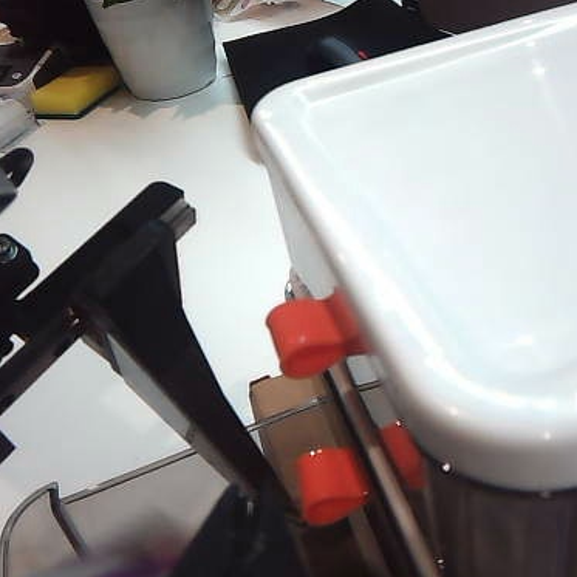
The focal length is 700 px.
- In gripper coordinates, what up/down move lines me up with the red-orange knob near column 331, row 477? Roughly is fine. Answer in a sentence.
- The gripper should go 6 cm down.
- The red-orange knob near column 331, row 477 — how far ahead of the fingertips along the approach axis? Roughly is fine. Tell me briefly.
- Roughly 6 cm ahead of the tips.
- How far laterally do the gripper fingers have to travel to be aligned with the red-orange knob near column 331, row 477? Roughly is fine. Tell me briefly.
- Roughly 1 cm to the right.
